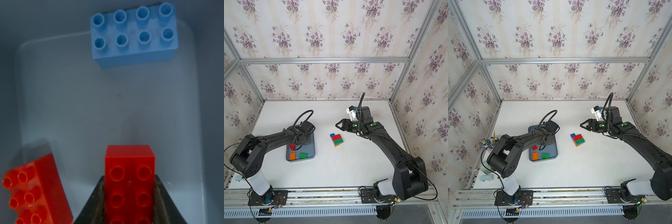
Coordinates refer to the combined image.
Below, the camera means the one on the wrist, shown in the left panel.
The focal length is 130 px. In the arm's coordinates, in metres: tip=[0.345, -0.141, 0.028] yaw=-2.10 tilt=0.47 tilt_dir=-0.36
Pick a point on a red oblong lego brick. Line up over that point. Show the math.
Red oblong lego brick: pixel (129, 174)
Spot straight below the gripper: (130, 181)
Gap right in the image ~ 0.002 m
Gap up in the image ~ 0.013 m
Image right, in the arm's axes = (cos(yaw), sin(yaw)) = (cos(-2.10), sin(-2.10)) = (-0.505, -0.863)
Image up, in the arm's axes = (-sin(yaw), cos(yaw)) = (0.863, -0.505)
Move = gap right * image right + gap up * image up = 0.002 * (-0.505, -0.863) + 0.013 * (0.863, -0.505) = (0.010, -0.008) m
Goal = tip + move = (0.345, -0.141) + (0.010, -0.008) = (0.355, -0.149) m
Distance to move = sqrt(0.010**2 + (-0.008)**2) = 0.013 m
Lined up already (within 0.02 m)? 0.013 < 0.02, so yes
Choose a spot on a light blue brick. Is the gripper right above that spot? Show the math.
Light blue brick: pixel (134, 33)
Spot straight below the gripper: (130, 181)
Gap right in the image ~ 0.005 m
Gap up in the image ~ 0.103 m
Image right, in the arm's axes = (cos(yaw), sin(yaw)) = (cos(-2.10), sin(-2.10)) = (-0.505, -0.863)
Image up, in the arm's axes = (-sin(yaw), cos(yaw)) = (0.863, -0.505)
Move = gap right * image right + gap up * image up = 0.005 * (-0.505, -0.863) + 0.103 * (0.863, -0.505) = (0.086, -0.056) m
Goal = tip + move = (0.345, -0.141) + (0.086, -0.056) = (0.431, -0.197) m
Distance to move = sqrt(0.086**2 + (-0.056)**2) = 0.103 m
Lined up (within 0.02 m)? 0.103 >= 0.02, so no
